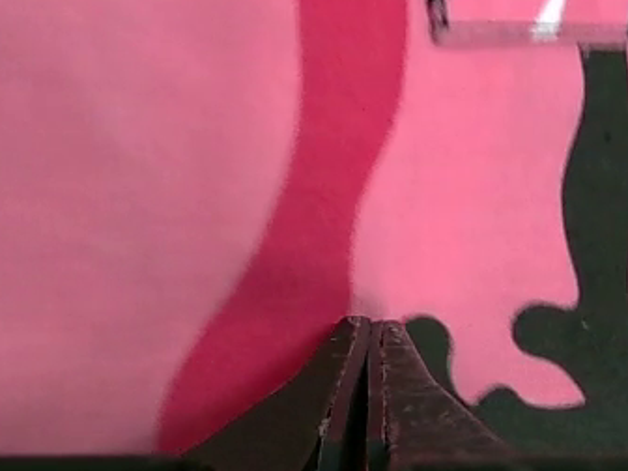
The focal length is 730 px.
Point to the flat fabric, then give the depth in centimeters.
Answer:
(129, 129), 13.7 centimeters

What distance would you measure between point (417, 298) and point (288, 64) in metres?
0.052

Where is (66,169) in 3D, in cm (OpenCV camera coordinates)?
(-4.4, -1.2, 13.7)

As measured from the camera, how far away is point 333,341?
128 mm

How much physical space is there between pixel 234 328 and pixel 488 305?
0.052 meters

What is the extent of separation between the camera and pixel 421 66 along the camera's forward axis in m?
0.144

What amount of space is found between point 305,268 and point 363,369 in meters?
0.030

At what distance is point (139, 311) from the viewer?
0.145 m

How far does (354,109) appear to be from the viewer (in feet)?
0.473

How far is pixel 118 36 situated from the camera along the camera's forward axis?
0.446 feet

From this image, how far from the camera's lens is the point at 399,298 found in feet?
0.485

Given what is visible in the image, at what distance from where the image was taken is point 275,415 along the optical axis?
0.305 feet

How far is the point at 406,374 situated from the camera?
10.7 cm

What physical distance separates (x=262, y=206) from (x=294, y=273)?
0.59 inches

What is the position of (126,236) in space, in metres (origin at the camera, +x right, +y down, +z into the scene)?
(-0.035, 0.000, 0.141)
